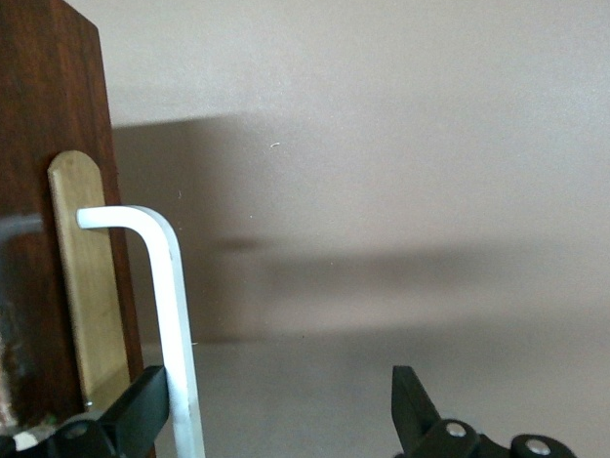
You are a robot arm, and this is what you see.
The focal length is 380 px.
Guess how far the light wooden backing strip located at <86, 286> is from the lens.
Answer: 14.7cm
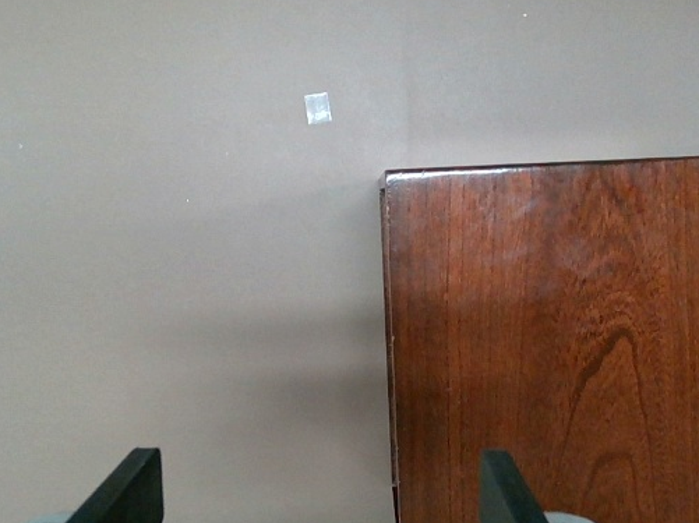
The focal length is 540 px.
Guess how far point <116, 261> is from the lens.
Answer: 57.7cm
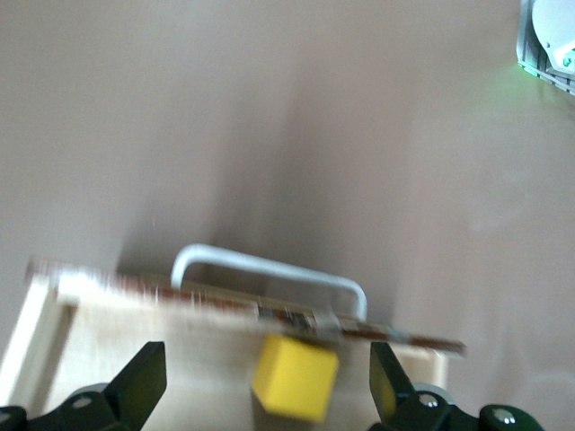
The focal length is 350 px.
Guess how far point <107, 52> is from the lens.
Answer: 40.7cm
